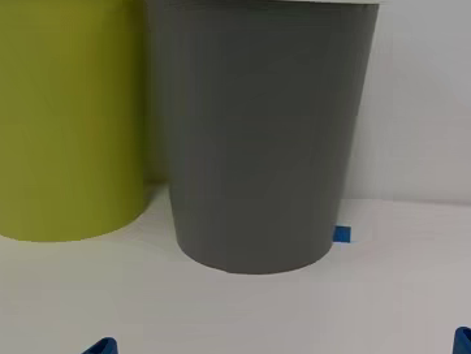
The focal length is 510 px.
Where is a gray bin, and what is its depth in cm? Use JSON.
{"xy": [256, 128], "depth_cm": 38.9}
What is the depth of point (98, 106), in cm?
45.0
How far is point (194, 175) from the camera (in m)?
0.423
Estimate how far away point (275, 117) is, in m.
0.387
